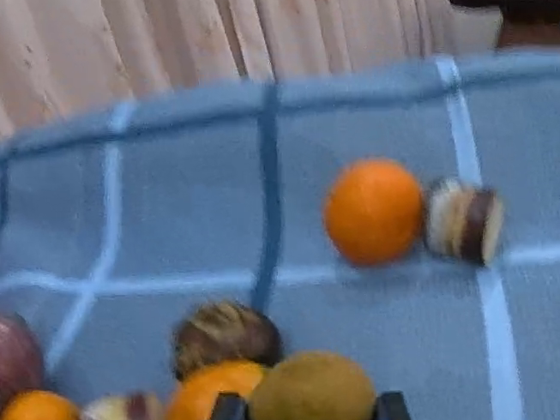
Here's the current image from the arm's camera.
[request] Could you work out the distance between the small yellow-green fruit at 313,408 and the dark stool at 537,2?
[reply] Straight line: 1910 mm.
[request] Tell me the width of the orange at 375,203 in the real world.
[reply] About 44 mm, judging by the image.
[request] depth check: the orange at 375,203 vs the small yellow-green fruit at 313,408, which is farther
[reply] the orange
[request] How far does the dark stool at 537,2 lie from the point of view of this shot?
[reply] Roughly 1527 mm from the viewpoint.
